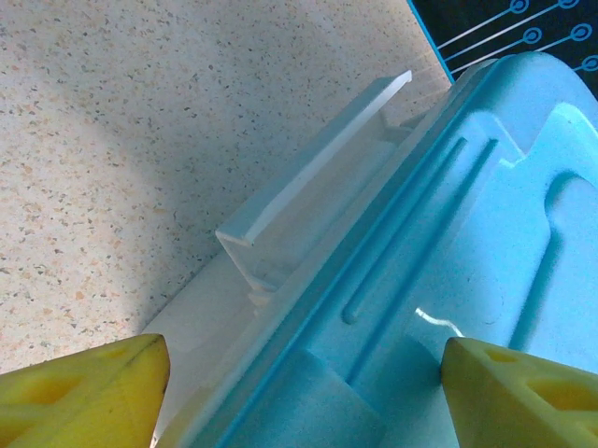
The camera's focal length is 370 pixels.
How far away from the viewer does point column 37, row 137 sit? Roughly is fine. Tell me briefly. -> 21 cm from the camera.
Could you estimate how far point column 500, row 50 is from the camera? Roughly is fine. Tell me briefly. -> About 42 cm.
Which of point column 546, row 404 and point column 568, row 162 is at the front, depth-wise? Tell me briefly. -> Point column 546, row 404, it seems.
Point column 442, row 371 and point column 541, row 150: which one is nearer to the camera? Tell me briefly. -> It's point column 442, row 371.
Say whether point column 572, row 329 is located less than 6 cm from the camera that shot this. Return a boolean. -> false
